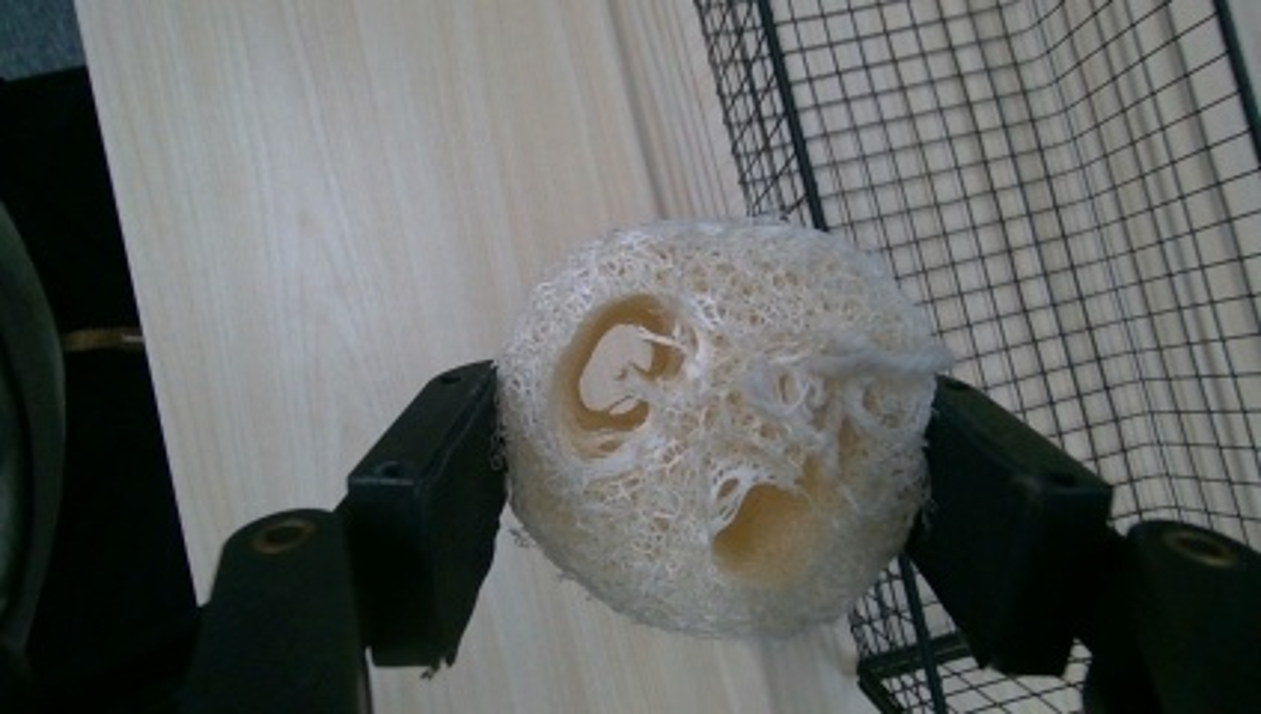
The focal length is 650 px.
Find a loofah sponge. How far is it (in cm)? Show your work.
Position in the image: (721, 361)
Edges: (500, 386), (924, 461)
Size in the image = √((924 − 500)² + (461 − 386)²) = 431 px
True size ≈ 5.9 cm
Distance from the camera = focal length × true size ÷ size in the image = 650 × 5.9 ÷ 431 = 8.9 cm
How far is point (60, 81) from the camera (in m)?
0.367
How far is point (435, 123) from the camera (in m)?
0.263
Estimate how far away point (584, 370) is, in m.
0.088
